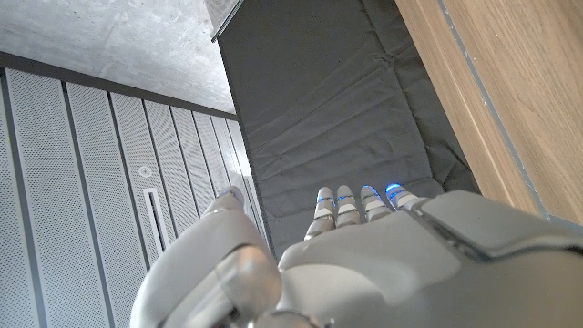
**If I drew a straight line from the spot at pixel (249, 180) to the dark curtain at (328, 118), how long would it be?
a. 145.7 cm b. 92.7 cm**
a

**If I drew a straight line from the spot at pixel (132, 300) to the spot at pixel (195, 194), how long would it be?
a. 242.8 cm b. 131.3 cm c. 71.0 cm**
c

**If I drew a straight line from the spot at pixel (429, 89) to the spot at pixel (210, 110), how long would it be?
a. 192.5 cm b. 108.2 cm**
a

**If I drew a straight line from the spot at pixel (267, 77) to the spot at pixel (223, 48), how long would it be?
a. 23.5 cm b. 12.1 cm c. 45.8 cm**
c

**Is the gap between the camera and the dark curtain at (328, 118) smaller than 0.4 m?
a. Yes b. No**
b

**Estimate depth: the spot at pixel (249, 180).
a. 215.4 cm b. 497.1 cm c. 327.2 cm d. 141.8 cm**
a

